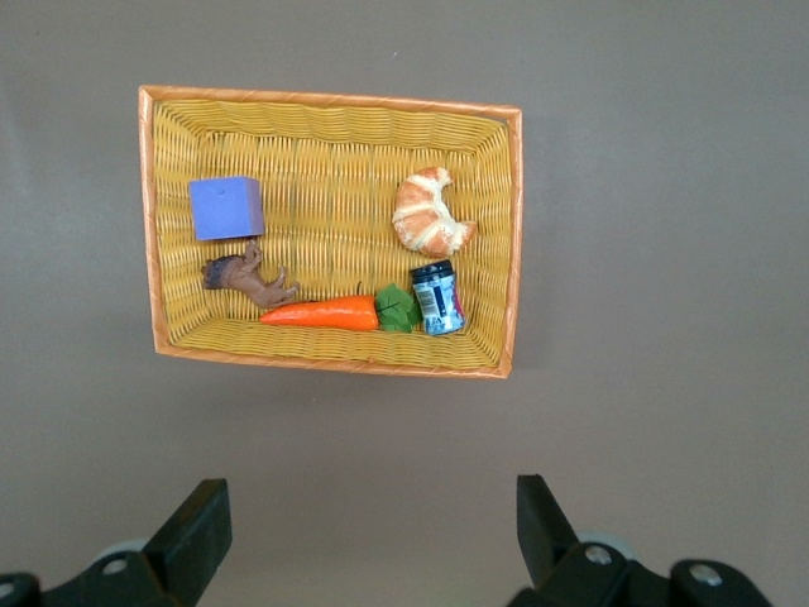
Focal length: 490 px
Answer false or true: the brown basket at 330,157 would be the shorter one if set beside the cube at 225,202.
False.
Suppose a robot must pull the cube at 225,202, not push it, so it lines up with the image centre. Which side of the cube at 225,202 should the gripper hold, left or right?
Right.
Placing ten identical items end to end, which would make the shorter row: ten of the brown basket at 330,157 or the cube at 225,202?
The cube.
